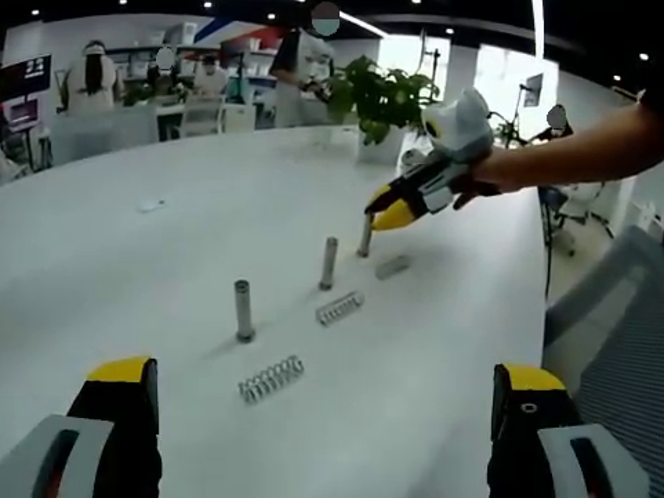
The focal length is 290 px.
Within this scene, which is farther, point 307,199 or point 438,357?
point 307,199

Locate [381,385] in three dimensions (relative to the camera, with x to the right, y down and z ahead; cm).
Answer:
(3.8, 10.6, 20.6)

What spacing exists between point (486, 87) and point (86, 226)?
5.624m

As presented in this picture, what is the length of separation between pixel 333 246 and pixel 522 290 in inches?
10.49

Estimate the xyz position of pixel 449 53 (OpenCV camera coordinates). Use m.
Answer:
(2.174, -3.577, 4.178)

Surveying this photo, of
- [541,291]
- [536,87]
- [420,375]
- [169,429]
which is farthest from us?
[536,87]

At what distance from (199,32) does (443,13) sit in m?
4.248

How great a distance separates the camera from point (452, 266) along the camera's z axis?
0.372 m

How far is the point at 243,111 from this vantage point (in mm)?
2819

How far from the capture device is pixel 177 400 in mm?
168

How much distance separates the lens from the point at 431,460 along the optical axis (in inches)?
5.90

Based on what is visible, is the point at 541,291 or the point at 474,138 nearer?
the point at 474,138

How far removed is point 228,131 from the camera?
278.7 centimetres

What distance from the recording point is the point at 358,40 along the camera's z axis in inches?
189.46

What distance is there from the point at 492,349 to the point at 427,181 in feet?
0.701

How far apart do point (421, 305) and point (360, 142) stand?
25.87 inches

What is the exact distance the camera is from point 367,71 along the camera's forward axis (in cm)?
75.4

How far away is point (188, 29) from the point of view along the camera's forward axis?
343.8cm

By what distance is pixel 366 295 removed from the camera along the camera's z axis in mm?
304

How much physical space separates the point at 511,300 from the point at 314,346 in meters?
0.251

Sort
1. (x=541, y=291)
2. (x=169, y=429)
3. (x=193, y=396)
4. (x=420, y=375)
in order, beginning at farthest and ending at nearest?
(x=541, y=291) → (x=420, y=375) → (x=193, y=396) → (x=169, y=429)

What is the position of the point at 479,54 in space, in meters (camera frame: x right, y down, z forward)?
(2.658, -3.436, 3.875)

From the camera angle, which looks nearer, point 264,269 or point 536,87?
point 264,269
